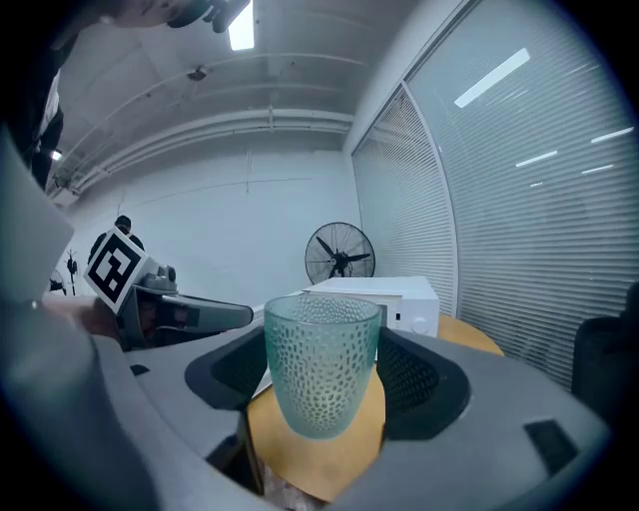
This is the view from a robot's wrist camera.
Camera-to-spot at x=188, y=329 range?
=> 0.11 m.
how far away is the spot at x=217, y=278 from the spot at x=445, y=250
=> 2.23 m.
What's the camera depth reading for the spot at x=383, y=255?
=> 1.36 m.
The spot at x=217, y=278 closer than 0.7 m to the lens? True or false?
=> False.
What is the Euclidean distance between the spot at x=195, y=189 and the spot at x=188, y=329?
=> 2.38 m.
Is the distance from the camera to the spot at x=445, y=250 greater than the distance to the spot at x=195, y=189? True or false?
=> False.
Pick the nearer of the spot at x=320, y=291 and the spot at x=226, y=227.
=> The spot at x=320, y=291.
